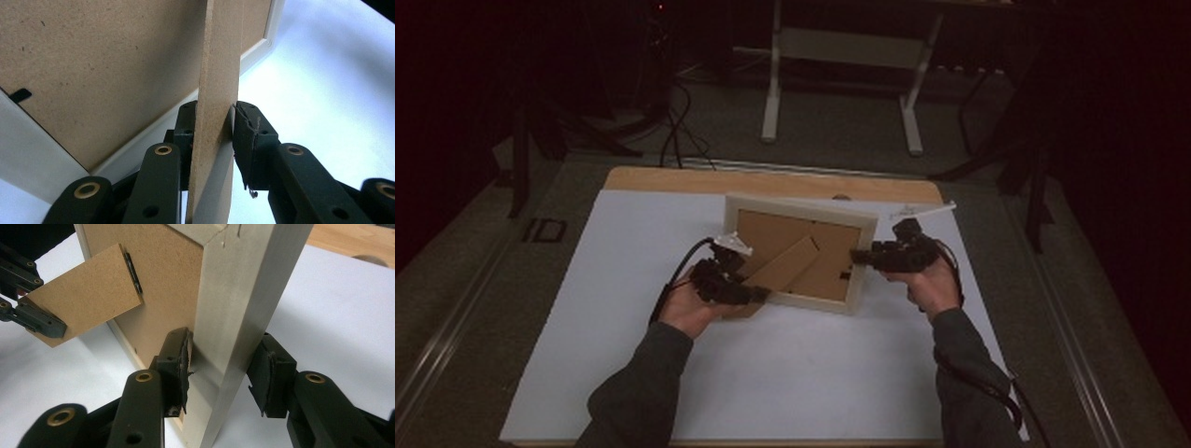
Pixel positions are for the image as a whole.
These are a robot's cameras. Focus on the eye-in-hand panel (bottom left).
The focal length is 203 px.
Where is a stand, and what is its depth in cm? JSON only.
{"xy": [88, 289], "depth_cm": 17.6}
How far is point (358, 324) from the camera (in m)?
0.207
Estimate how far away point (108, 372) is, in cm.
25.5
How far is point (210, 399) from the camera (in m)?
0.096
